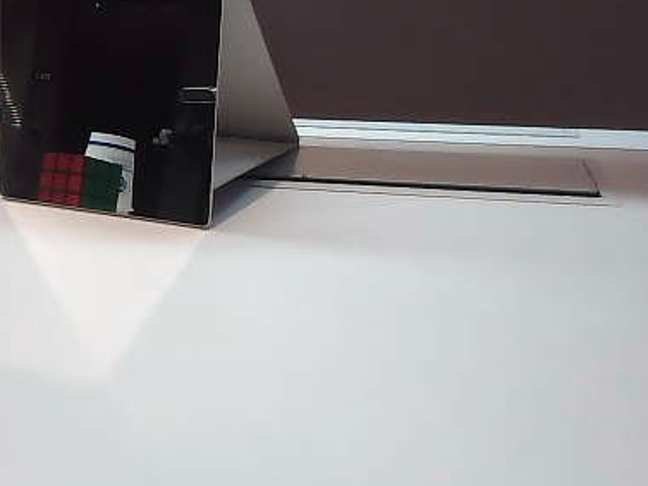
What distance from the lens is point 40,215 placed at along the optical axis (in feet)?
2.000

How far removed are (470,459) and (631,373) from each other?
121 millimetres

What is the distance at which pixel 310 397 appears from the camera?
0.405 metres

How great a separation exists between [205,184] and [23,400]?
0.786 feet

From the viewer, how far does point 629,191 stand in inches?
26.53

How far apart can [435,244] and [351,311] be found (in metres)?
0.119

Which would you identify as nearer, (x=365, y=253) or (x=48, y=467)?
(x=48, y=467)

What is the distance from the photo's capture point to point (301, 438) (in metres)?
0.375

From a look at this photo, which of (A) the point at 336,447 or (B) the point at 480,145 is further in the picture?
(B) the point at 480,145

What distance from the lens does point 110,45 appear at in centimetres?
59.4

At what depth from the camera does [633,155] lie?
75.7cm

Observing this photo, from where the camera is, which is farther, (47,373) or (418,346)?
(418,346)

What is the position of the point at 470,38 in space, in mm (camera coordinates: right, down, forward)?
(135, -190, 738)

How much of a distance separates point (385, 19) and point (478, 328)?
37.6cm

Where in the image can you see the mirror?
(112,64)

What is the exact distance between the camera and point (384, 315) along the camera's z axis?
1.581ft

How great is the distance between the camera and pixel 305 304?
1.610ft

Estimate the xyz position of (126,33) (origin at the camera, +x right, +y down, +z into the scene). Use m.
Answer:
(-0.151, -0.161, 0.588)
